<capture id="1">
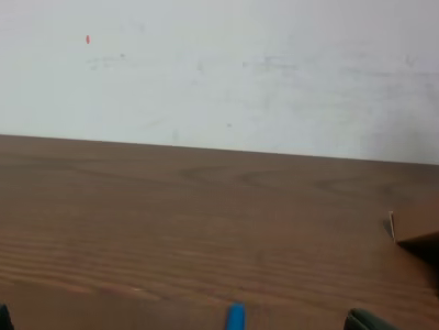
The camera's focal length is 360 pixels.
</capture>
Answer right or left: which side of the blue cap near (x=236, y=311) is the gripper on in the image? left
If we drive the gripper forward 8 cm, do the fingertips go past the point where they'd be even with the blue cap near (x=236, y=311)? no
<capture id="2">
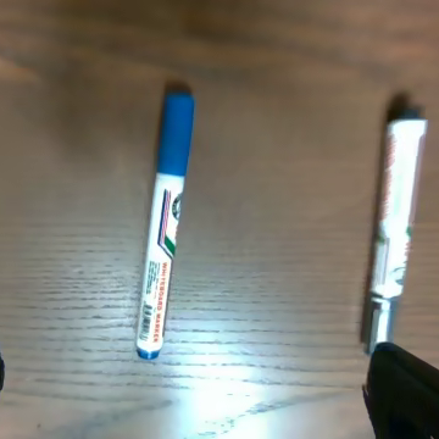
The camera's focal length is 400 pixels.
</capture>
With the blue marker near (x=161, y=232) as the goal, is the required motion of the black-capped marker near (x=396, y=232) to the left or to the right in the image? left
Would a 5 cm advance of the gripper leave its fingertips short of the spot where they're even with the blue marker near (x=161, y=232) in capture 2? yes
